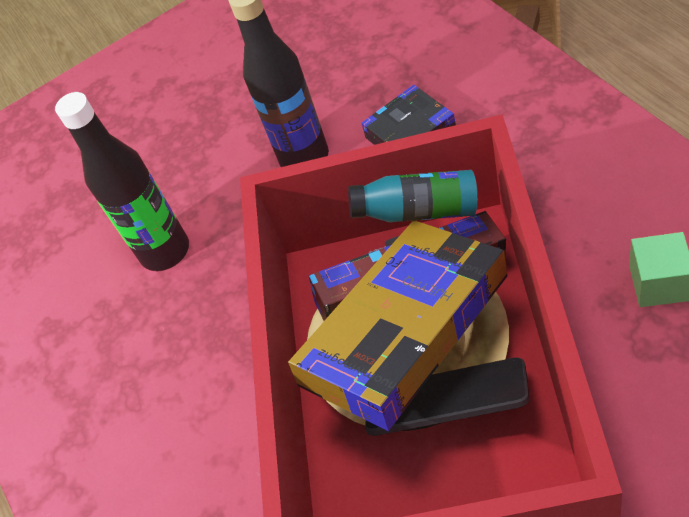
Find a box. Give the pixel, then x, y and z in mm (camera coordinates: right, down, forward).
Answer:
[399,322], at (46, 53, 764)

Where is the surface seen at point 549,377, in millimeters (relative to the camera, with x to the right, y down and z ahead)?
(186, 108, 835)

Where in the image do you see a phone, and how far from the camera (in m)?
[463,395], 0.794 m

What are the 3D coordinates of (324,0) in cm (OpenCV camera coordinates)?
(-2.7, -34.1, 121.5)

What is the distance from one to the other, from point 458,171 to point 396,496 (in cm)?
29.5

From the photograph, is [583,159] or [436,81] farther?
[436,81]

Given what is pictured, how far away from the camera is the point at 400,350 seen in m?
0.74

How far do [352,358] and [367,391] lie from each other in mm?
38

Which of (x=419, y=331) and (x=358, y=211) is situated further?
(x=358, y=211)

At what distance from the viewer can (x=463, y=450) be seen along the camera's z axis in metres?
0.81

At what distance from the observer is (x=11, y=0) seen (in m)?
2.72

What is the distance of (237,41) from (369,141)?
0.897 feet

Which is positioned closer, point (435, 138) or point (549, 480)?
point (549, 480)

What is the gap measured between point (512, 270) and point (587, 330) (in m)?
0.10

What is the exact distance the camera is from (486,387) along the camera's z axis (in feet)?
2.60

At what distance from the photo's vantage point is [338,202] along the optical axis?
925 millimetres

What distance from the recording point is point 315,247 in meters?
0.98

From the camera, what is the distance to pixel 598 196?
0.94m

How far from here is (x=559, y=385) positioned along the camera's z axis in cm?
77.4
